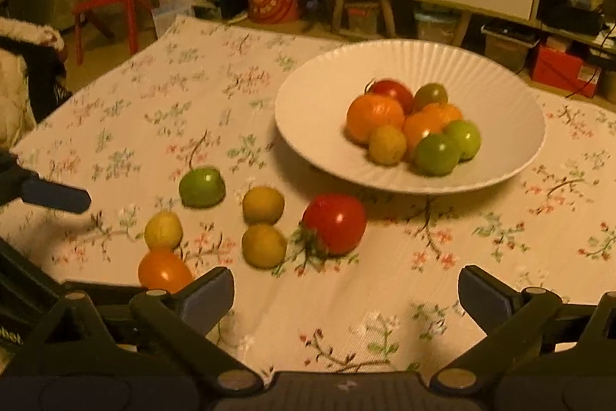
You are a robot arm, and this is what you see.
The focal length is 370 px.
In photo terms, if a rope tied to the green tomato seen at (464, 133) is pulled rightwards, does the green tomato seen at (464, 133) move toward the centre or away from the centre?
away from the centre
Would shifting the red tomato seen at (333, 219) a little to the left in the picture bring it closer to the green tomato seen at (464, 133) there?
no
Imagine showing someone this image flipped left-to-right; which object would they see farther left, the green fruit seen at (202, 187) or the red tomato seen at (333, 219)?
the red tomato
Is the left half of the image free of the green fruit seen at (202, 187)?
no
